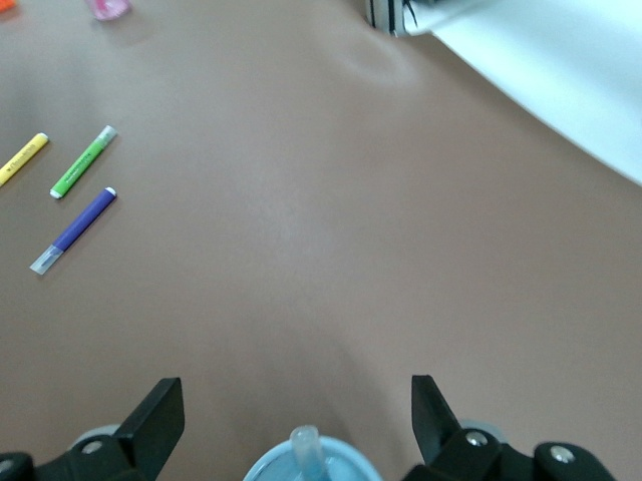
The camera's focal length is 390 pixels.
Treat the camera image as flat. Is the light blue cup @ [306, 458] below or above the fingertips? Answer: In the camera image, the light blue cup @ [306, 458] is below the fingertips.
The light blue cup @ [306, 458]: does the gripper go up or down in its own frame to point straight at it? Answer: The gripper should go down.
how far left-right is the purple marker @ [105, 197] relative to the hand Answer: It comes to 26.5 cm left.
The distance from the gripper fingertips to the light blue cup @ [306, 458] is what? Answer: Close to 8.6 cm.
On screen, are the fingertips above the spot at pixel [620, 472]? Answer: Yes.
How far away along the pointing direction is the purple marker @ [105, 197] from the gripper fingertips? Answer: Roughly 34.4 cm.
